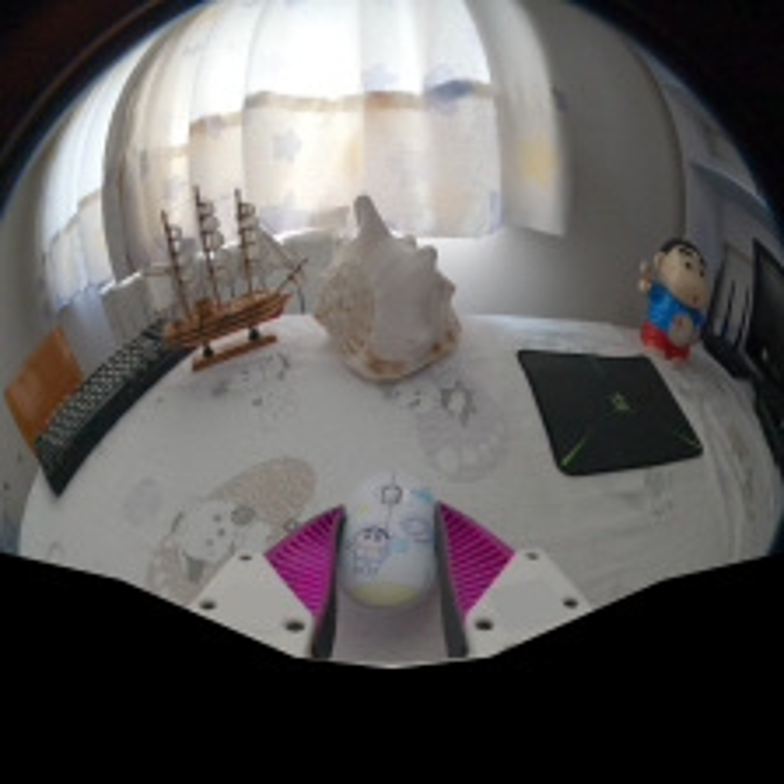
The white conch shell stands 15.7 cm high.
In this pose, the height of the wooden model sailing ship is 18.9 cm.
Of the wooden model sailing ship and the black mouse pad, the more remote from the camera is the wooden model sailing ship.
